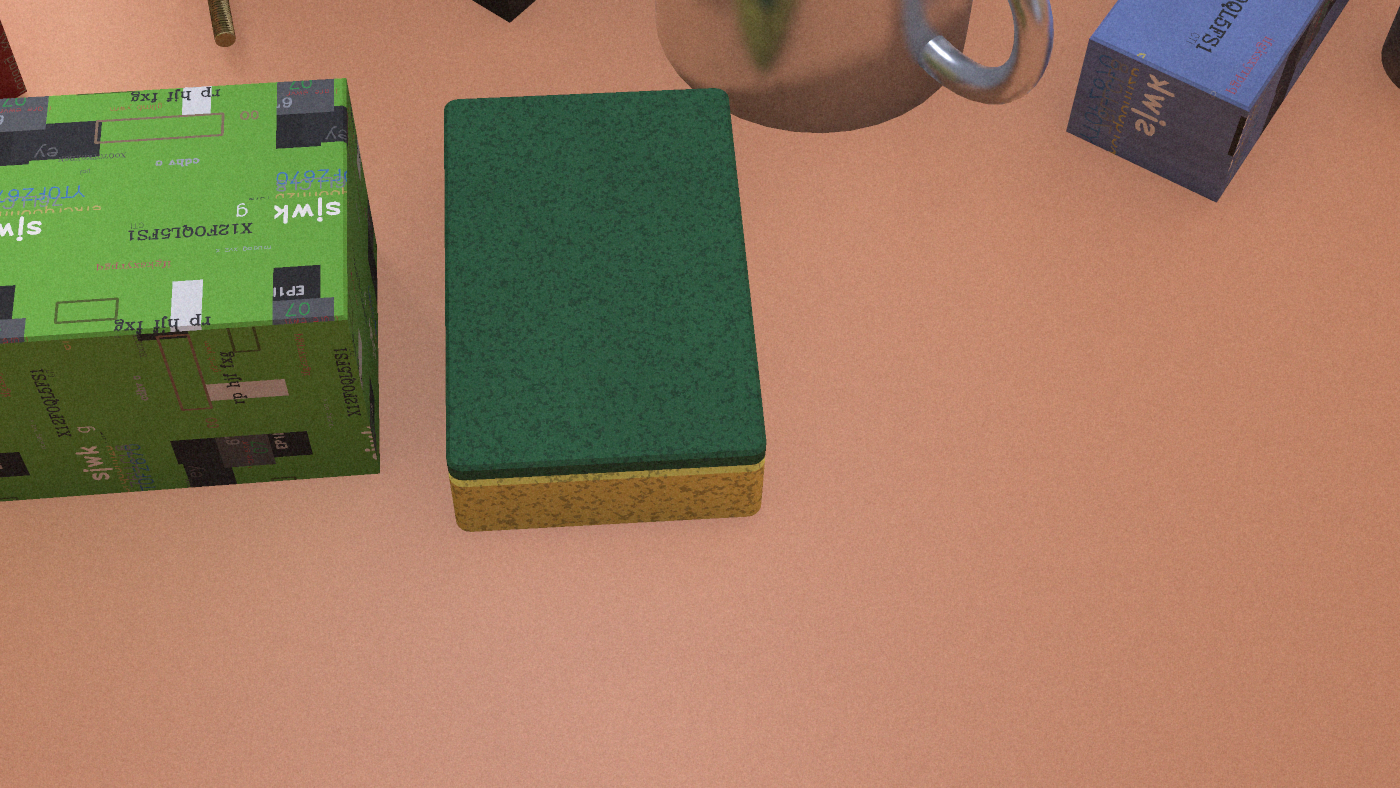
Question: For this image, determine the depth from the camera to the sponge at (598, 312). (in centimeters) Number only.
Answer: 49.4

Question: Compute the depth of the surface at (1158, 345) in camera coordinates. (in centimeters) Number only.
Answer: 53.0

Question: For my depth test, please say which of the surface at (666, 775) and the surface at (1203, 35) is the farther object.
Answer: surface at (1203, 35)

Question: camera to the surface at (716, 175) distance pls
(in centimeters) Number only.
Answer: 51.9

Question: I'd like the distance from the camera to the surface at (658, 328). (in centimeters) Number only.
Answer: 49.2

